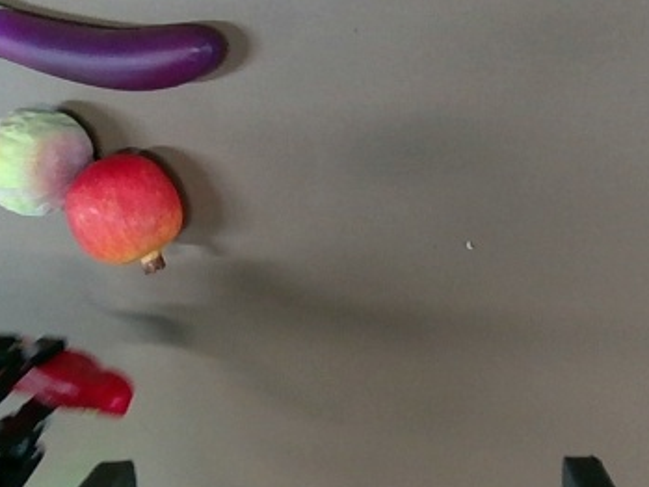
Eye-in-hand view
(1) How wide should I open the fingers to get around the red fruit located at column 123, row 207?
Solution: ~0.079 m
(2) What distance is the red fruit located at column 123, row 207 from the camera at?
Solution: ~0.487 m
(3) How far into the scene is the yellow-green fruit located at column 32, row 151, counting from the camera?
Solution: ~0.491 m
